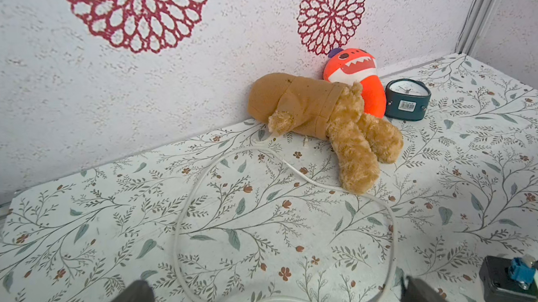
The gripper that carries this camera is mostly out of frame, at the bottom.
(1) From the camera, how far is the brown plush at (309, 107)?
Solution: 46.8 cm
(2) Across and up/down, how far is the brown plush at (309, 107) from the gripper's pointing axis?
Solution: 4.3 cm to the right, then 7.3 cm down
